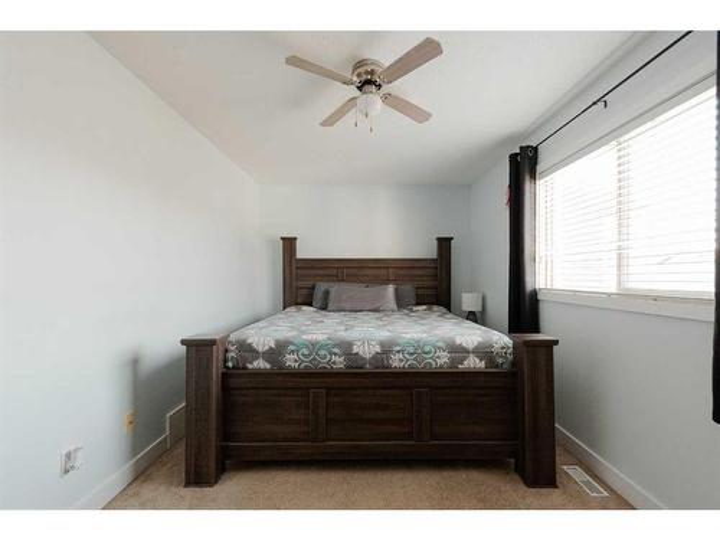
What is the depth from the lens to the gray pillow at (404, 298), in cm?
390.8
